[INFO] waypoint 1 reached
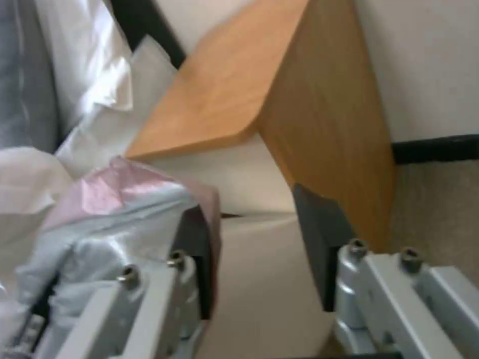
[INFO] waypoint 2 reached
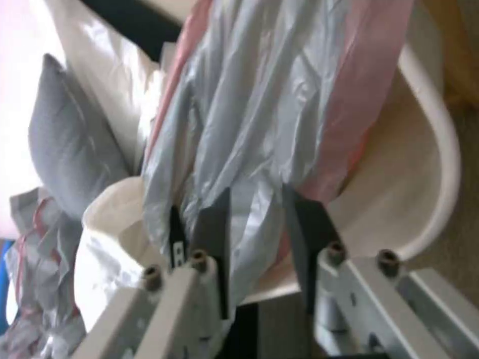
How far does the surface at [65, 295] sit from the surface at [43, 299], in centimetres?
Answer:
Roughly 5.3 cm.
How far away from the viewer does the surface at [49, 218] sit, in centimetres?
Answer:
It's roughly 82.0 cm from the lens.
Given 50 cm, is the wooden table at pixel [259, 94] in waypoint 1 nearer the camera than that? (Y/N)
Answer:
Y
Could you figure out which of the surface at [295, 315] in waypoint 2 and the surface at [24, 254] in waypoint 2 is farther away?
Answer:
Probably the surface at [24, 254] in waypoint 2.
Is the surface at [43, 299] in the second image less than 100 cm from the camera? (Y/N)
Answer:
Y
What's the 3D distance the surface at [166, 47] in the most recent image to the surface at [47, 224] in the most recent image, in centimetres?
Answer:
Close to 59.8 cm.
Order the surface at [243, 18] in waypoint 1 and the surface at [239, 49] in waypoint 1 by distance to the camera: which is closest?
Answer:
The surface at [239, 49] in waypoint 1 sits closer.
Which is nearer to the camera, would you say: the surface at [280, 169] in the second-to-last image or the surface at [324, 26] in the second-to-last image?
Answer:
Looks like the surface at [280, 169] in the second-to-last image.
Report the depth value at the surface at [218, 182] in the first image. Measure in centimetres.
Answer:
It's 42.0 cm away.
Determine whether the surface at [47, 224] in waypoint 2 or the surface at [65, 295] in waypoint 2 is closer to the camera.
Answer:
That would be the surface at [65, 295] in waypoint 2.
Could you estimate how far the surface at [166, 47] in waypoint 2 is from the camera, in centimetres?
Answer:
Roughly 74.2 cm.
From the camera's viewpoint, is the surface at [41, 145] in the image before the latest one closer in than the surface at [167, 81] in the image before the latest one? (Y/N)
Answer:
Y
